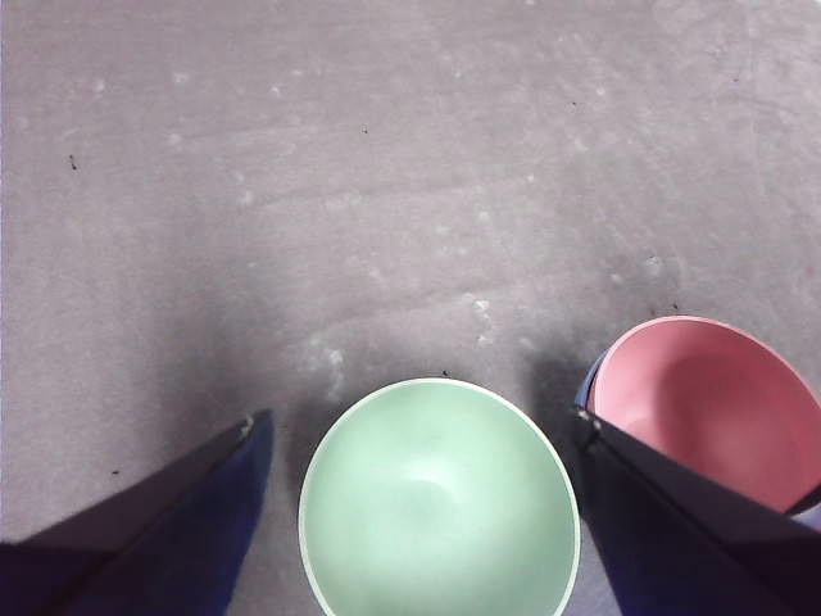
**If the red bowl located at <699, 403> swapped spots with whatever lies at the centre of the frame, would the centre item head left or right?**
Right.

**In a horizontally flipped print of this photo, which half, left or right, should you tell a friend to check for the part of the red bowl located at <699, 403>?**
Left.

